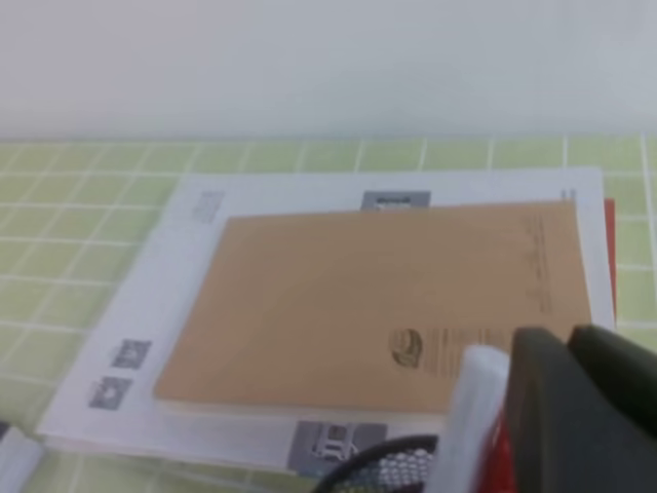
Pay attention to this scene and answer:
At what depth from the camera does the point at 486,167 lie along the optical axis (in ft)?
1.45

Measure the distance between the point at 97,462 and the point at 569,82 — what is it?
383 millimetres

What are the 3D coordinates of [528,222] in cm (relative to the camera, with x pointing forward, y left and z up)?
(36.3, -12.2, 2.4)

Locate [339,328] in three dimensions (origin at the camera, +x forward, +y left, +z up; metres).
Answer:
(0.326, -0.012, -0.033)

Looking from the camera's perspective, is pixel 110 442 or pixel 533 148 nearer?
pixel 110 442

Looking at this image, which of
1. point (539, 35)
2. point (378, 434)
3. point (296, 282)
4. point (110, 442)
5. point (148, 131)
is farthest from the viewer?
point (148, 131)

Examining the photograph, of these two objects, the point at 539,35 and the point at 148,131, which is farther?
the point at 148,131

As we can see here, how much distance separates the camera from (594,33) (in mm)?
401

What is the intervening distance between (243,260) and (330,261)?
0.183ft

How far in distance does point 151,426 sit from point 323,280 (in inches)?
4.72

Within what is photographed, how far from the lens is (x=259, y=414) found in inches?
12.11

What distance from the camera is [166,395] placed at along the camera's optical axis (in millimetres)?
320

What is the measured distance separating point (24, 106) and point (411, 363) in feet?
1.52

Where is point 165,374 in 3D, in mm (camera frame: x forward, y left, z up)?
(330, 80, -58)

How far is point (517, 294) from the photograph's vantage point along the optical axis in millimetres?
323

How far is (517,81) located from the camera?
17.30 inches

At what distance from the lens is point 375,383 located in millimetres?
296

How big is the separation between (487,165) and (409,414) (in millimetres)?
226

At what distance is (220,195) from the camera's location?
449mm

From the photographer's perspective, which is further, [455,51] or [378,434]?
[455,51]

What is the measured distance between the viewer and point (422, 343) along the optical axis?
12.13 inches

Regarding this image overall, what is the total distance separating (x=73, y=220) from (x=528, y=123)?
1.172ft

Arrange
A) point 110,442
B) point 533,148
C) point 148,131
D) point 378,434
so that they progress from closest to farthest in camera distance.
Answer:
point 378,434, point 110,442, point 533,148, point 148,131
